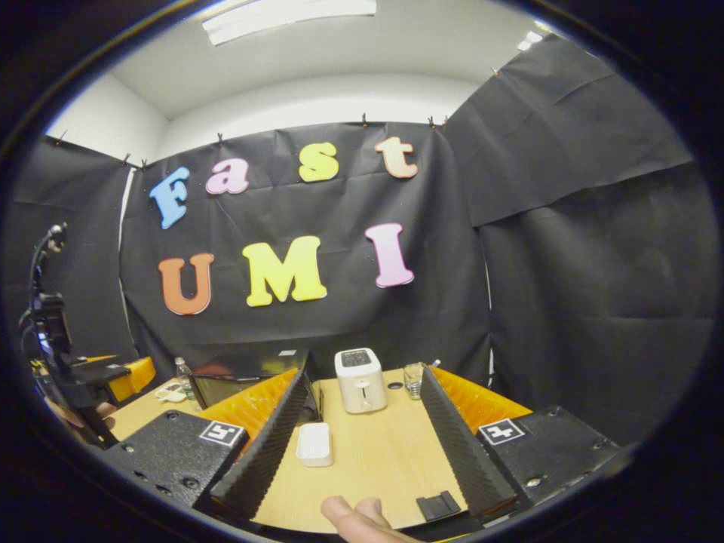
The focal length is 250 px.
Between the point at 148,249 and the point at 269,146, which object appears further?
the point at 269,146

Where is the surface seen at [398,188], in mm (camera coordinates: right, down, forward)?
(174, -443, 1065)

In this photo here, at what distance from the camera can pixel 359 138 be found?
3.594 ft

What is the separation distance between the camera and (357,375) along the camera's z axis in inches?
23.06

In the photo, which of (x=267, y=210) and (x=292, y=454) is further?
(x=267, y=210)

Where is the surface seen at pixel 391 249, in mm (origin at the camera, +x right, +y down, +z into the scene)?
(127, -107, 1021)

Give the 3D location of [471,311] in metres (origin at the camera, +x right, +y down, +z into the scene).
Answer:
(0.493, 0.198, 0.991)

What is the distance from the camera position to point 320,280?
39.20 inches

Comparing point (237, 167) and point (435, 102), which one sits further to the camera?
point (435, 102)

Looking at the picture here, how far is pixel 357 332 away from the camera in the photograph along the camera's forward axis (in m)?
0.983

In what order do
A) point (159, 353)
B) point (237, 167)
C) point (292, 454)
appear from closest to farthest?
point (292, 454) → point (159, 353) → point (237, 167)

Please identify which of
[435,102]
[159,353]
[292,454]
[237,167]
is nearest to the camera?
[292,454]

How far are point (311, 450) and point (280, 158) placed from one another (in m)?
1.299

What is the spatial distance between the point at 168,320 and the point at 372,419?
95.1 cm

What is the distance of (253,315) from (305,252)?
1.272ft

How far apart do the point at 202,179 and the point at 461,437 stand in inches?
52.07

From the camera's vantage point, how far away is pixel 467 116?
2.747ft

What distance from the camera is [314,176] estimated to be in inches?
41.22

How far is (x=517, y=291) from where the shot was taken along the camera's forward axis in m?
0.804

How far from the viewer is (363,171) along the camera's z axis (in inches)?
41.90

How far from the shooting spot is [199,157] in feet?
2.955

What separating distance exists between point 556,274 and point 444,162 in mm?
807

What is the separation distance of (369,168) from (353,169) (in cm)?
8.0
